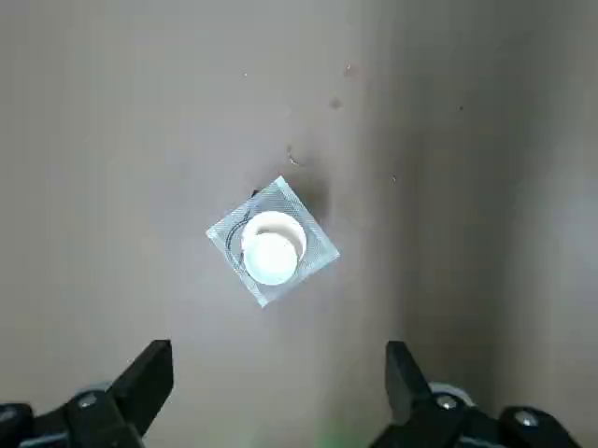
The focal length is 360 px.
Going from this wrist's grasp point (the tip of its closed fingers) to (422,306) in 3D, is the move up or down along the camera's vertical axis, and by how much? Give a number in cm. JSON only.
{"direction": "down", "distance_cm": 8.1}

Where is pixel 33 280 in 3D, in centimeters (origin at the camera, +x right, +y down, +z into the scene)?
(-47.2, 9.1, 63.3)

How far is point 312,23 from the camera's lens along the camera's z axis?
0.53 metres

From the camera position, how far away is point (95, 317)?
2.110 ft

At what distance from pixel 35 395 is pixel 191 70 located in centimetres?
66.4

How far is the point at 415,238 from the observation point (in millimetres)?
591

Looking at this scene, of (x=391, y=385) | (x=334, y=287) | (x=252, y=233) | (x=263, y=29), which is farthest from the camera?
(x=334, y=287)

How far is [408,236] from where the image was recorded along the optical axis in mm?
590

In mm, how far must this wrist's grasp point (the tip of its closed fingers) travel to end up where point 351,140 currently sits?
458

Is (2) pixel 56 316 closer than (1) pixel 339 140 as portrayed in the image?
No

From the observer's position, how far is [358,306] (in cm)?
61.8

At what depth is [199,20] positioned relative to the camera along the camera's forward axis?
21.21 inches

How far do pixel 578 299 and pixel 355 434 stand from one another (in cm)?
45.4

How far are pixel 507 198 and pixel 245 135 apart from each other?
1.401 ft

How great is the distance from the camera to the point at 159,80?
1.831 feet

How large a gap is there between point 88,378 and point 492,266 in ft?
2.46

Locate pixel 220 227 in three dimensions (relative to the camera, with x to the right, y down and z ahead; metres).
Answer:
(-0.103, -0.003, 0.471)

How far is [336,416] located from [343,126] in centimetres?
51.5

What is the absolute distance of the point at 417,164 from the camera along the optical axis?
0.57 metres

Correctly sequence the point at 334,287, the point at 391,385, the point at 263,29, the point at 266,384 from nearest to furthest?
the point at 391,385 < the point at 263,29 < the point at 334,287 < the point at 266,384

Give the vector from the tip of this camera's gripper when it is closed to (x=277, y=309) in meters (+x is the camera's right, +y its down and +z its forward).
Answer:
(-0.032, 0.088, 0.470)

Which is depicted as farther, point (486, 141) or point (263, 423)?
point (263, 423)

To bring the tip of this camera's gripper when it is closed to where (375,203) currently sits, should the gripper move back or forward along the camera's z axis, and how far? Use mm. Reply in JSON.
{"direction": "forward", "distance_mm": 426}

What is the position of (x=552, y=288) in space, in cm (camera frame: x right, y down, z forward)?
(41.9, 9.9, 59.8)

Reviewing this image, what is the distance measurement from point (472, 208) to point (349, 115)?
0.24m

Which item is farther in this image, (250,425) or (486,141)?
(250,425)

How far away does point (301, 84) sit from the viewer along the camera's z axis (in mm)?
551
